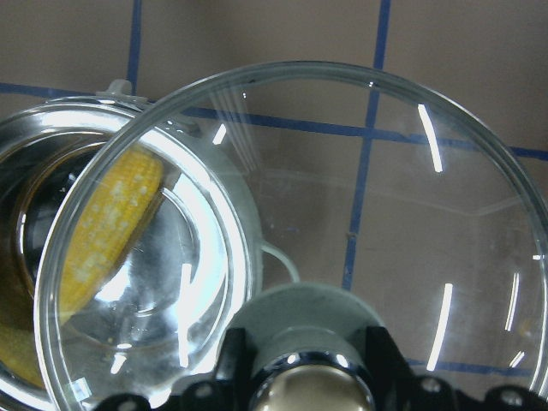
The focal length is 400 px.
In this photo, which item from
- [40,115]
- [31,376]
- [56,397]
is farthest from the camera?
[31,376]

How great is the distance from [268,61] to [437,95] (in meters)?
0.253

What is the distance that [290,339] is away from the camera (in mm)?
135

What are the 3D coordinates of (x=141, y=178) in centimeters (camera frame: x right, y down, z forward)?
(-10.7, -2.2, 31.7)

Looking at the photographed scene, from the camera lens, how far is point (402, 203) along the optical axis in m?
0.412

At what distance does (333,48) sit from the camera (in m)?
0.393

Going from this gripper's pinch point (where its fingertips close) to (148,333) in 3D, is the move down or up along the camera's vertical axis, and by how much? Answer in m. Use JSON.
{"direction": "down", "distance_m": 0.051}

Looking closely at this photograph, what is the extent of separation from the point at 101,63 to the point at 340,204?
276 millimetres

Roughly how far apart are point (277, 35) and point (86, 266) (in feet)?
0.902

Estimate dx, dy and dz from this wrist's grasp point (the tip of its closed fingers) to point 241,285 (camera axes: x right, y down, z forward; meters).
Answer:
(-0.036, 0.001, 0.130)

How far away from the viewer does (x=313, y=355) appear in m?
0.127

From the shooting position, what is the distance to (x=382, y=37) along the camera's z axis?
0.392 metres

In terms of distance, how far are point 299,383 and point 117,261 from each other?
0.843ft

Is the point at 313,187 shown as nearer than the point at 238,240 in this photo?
No

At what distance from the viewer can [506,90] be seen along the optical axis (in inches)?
15.75

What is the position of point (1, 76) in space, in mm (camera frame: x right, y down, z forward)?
(-272, -128, 392)

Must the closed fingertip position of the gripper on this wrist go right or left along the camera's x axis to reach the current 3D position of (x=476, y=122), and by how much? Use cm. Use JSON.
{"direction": "right", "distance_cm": 7.6}

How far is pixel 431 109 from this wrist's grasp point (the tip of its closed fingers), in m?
0.116

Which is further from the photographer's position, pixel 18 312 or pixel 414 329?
pixel 414 329

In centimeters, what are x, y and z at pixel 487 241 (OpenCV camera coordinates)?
(22.0, 3.7, 41.3)

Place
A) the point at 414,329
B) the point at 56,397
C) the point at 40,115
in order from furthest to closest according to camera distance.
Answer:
the point at 414,329 → the point at 40,115 → the point at 56,397

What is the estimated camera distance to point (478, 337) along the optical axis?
1.398ft

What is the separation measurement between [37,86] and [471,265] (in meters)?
0.479

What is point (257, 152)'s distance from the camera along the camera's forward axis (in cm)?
40.4

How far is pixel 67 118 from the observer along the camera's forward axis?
0.276m

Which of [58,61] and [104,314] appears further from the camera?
[58,61]

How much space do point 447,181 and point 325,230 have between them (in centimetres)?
13.4
